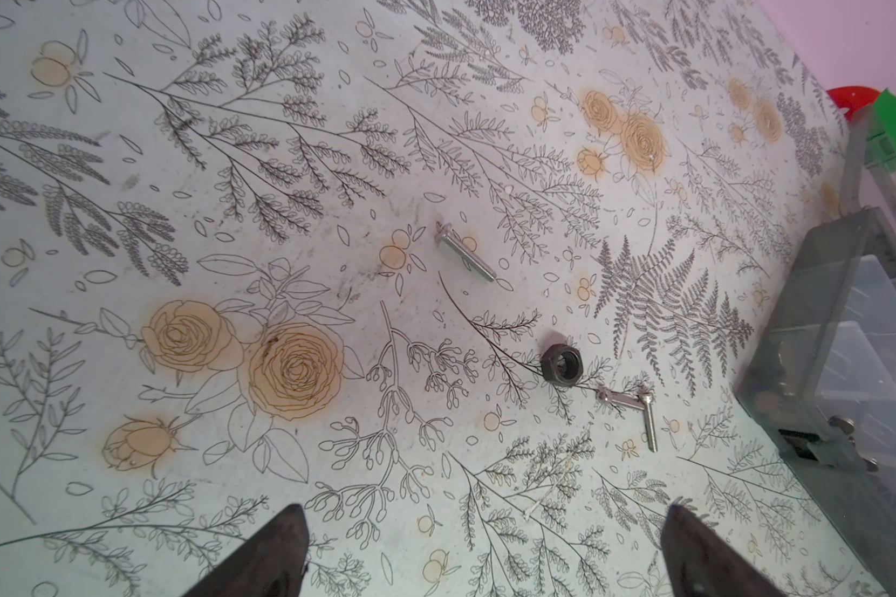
fingertip distance (the black nut): 0.121m.
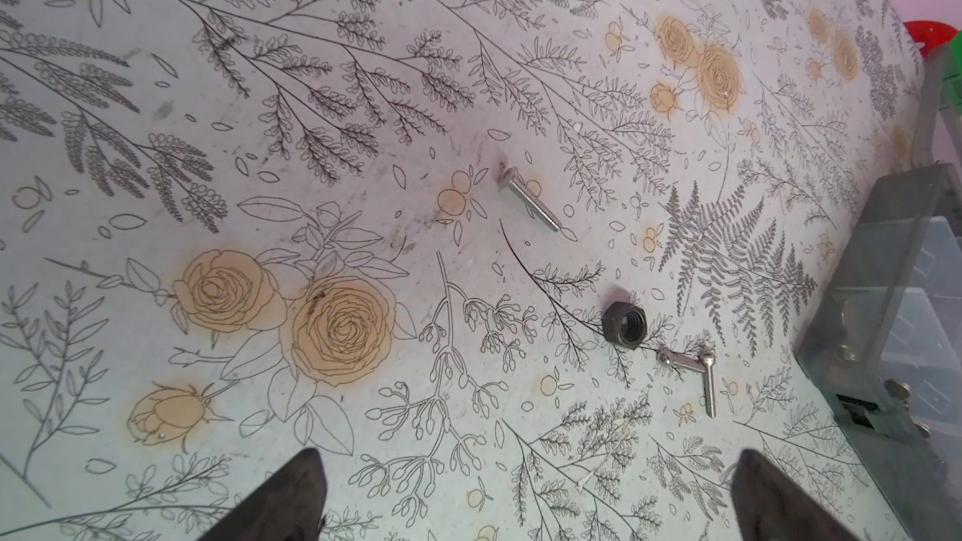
fingertip distance (the black nut): 0.133m.
